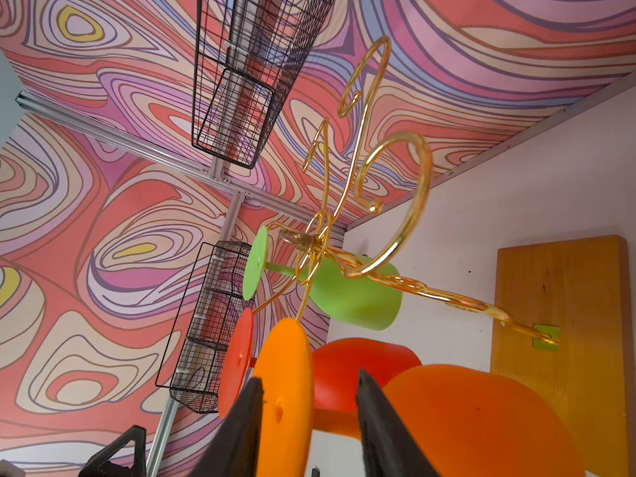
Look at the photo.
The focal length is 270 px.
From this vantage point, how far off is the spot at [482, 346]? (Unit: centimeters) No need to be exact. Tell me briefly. 39 centimeters.
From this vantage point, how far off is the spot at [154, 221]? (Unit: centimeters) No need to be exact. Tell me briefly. Maybe 73 centimeters.
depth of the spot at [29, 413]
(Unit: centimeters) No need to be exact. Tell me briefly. Roughly 54 centimeters from the viewpoint.
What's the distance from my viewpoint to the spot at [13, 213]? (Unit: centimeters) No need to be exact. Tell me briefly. Roughly 60 centimeters from the viewpoint.
